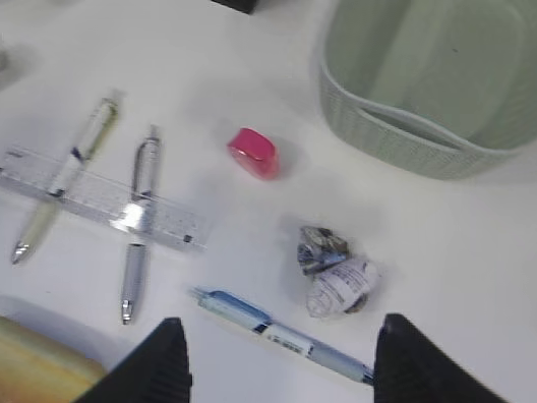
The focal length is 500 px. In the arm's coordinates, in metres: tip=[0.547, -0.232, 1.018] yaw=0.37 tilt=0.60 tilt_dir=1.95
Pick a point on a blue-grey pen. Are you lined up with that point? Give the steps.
Blue-grey pen: at (281, 336)
Going straight down, the gripper lands at: (275, 317)
Error right in the picture ≈ 0.003 m
Error up in the picture ≈ -0.013 m
Picture right, in the arm's axes = (cos(yaw), sin(yaw)) = (cos(0.37), sin(0.37)) = (0.932, 0.362)
Picture up, in the arm's axes = (-sin(yaw), cos(yaw)) = (-0.362, 0.932)
Move = error right × picture right + error up × picture up = 0.003 × (0.932, 0.362) + (-0.013) × (-0.362, 0.932) = (0.008, -0.011) m
Goal = tip + move = (0.547, -0.232) + (0.008, -0.011) = (0.555, -0.243) m
Distance to move = √(0.008² + (-0.011)²) = 0.014 m
Lined up (within 0.02 m)? 0.014 < 0.02, so yes
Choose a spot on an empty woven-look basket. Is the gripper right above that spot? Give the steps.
Empty woven-look basket: at (413, 132)
Going straight down, the gripper lands at: (275, 317)
Error right in the picture ≈ 0.085 m
Error up in the picture ≈ 0.111 m
Picture right, in the arm's axes = (cos(yaw), sin(yaw)) = (cos(0.37), sin(0.37)) = (0.932, 0.362)
Picture up, in the arm's axes = (-sin(yaw), cos(yaw)) = (-0.362, 0.932)
Move = error right × picture right + error up × picture up = 0.085 × (0.932, 0.362) + 0.111 × (-0.362, 0.932) = (0.039, 0.134) m
Goal = tip + move = (0.547, -0.232) + (0.039, 0.134) = (0.586, -0.098) m
Distance to move = √(0.039² + 0.134²) = 0.140 m
Lined up (within 0.02 m)? 0.140 ≥ 0.02, so no
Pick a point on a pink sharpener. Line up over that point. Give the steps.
Pink sharpener: at (252, 153)
Going straight down, the gripper lands at: (275, 317)
Error right in the picture ≈ -0.015 m
Error up in the picture ≈ 0.113 m
Picture right, in the arm's axes = (cos(yaw), sin(yaw)) = (cos(0.37), sin(0.37)) = (0.932, 0.362)
Picture up, in the arm's axes = (-sin(yaw), cos(yaw)) = (-0.362, 0.932)
Move = error right × picture right + error up × picture up = -0.015 × (0.932, 0.362) + 0.113 × (-0.362, 0.932) = (-0.055, 0.100) m
Goal = tip + move = (0.547, -0.232) + (-0.055, 0.100) = (0.492, -0.132) m
Distance to move = √((-0.055)² + 0.100²) = 0.114 m
Already lined up (within 0.02 m)? 0.114 ≥ 0.02, so no
